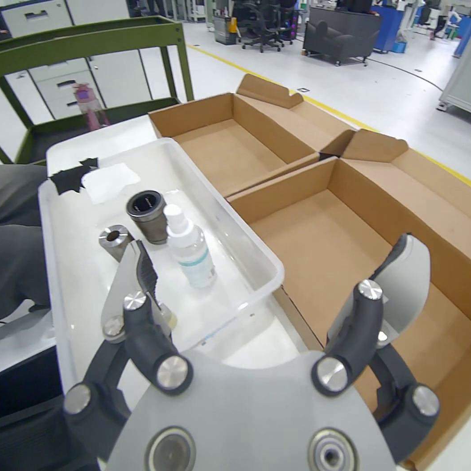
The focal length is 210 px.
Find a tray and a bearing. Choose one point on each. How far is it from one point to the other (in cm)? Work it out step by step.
Tray: at (251, 241), depth ~ 22.8 cm
Bearing: at (146, 214), depth ~ 28.3 cm
Gap in the image plane ~ 14.6 cm
Depth gap = 28.3 - 22.8 = 5.5 cm
Straight-line distance = sqrt(gap in the image plane**2 + depth gap**2) = sqrt(14.6**2 + 5.5**2) = 15.6 cm
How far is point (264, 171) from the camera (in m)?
0.441
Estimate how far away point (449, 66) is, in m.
3.793
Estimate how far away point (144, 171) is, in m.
0.352
